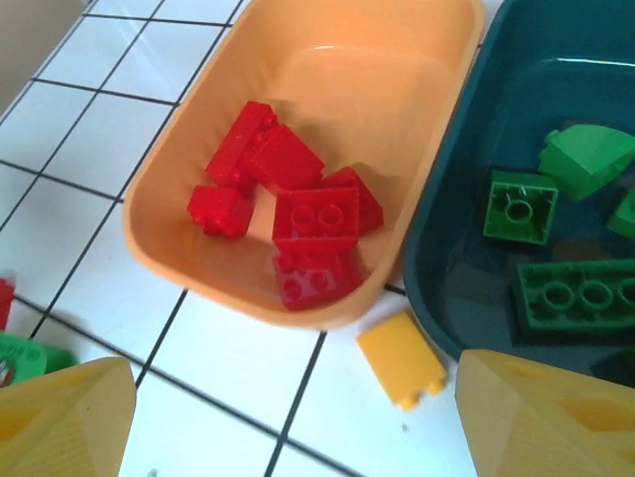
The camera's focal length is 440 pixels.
Input: Is the green lego at (523, 199) most distant from the right or left edge of the photo?
Output: Left
Input: If a robot mixed up left and right and fetched what it thought was the left one of the green lego at (523, 199) and the yellow plastic brick at (409, 369) in this image, which would it bring, the yellow plastic brick at (409, 369) or the green lego at (523, 199)?
Output: The green lego
Input: Suppose a haze effect is added that grows stronger toward the bottom of the picture; which of the yellow plastic brick at (409, 369) or the small red square plastic brick at (221, 210) looks hazier?
Output: The yellow plastic brick
Input: If the robot must push one through a tight opening, which is the riskier choice, the orange tray at (357, 54) or the small red square plastic brick at (221, 210)?
Output: The orange tray
Input: Scanning this photo from top to bottom, which do you reach first, the yellow plastic brick at (409, 369) or the small red square plastic brick at (221, 210)?
Output: The small red square plastic brick
Input: Would pushing the small red square plastic brick at (221, 210) toward the yellow plastic brick at (409, 369) send it rightward in this image?
Output: Yes
